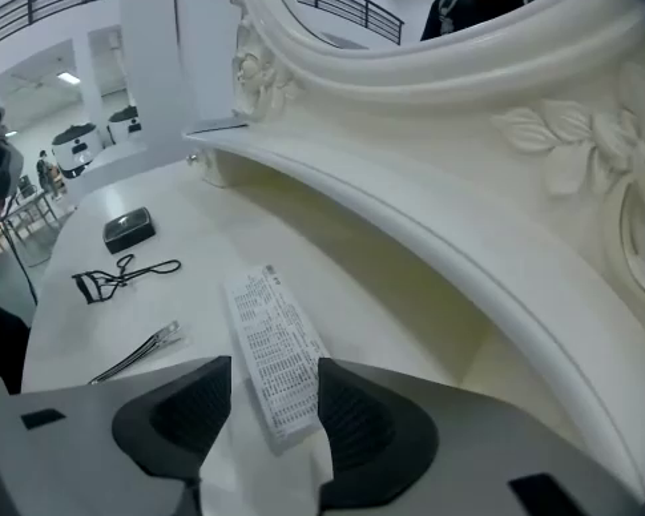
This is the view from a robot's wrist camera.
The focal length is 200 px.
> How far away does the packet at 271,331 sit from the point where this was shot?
5 inches
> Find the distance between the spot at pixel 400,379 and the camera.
3 inches
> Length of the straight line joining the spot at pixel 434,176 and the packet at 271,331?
7 inches
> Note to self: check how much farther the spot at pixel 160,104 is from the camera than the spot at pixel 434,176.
17 inches
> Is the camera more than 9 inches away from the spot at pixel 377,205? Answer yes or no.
no
